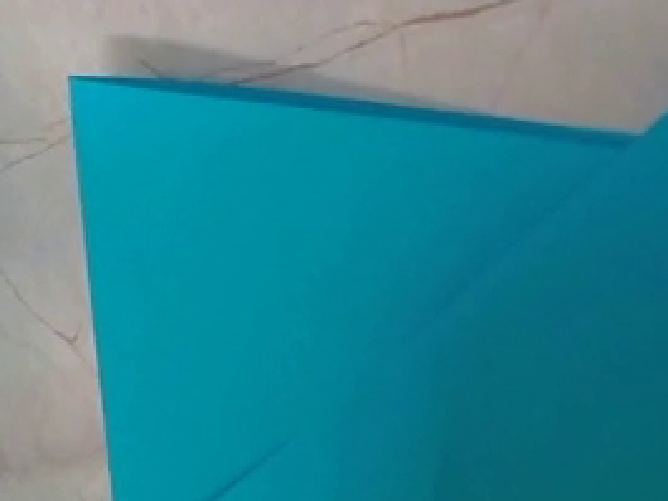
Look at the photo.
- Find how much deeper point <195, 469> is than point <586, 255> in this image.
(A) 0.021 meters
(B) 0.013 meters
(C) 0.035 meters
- C
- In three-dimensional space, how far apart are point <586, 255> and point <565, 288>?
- 0.003 meters
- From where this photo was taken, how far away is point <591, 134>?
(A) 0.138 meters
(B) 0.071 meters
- B
